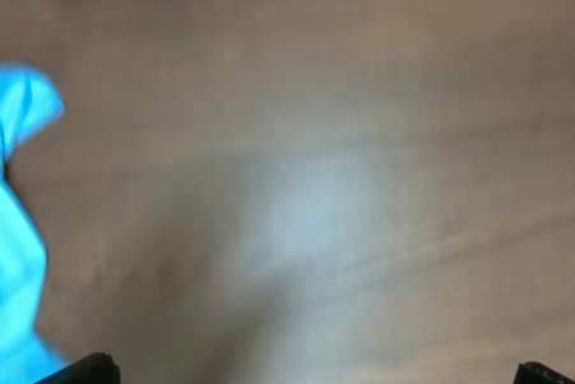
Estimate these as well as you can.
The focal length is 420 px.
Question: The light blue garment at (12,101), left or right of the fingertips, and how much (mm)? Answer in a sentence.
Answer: With respect to the gripper tips, the lateral displacement of the light blue garment at (12,101) is 252 mm to the left.

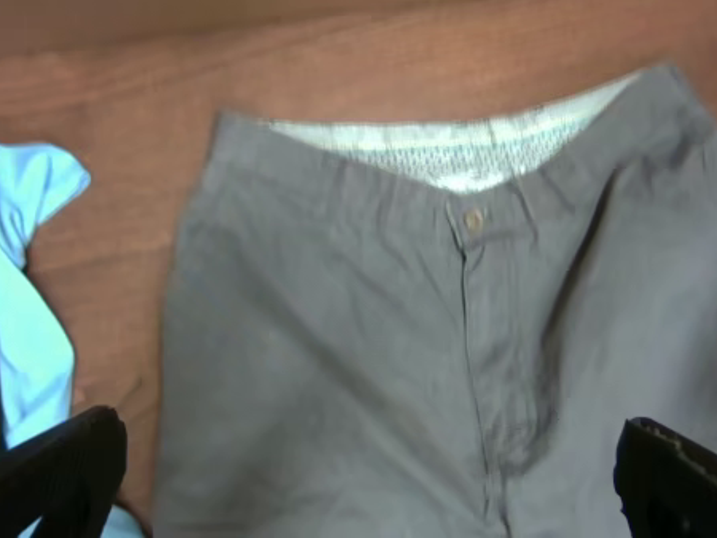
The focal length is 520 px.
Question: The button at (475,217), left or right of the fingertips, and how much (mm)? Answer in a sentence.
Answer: With respect to the gripper tips, the lateral displacement of the button at (475,217) is 83 mm to the right.

